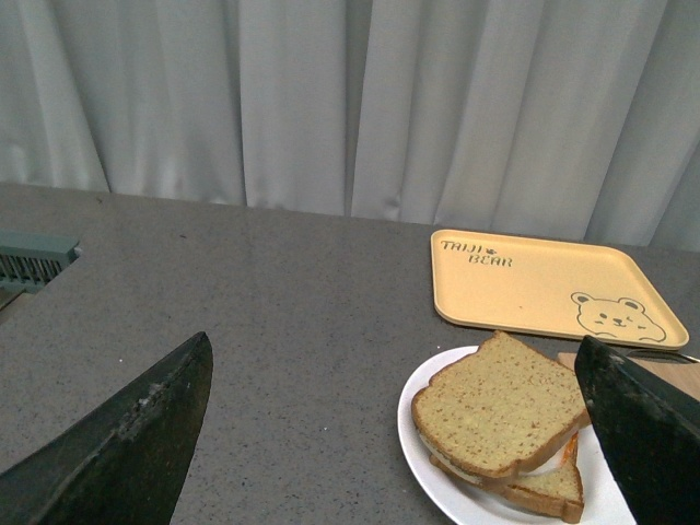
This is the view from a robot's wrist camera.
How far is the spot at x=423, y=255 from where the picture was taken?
About 0.668 meters
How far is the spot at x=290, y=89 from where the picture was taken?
About 0.648 meters
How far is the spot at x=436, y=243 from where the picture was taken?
About 0.698 meters
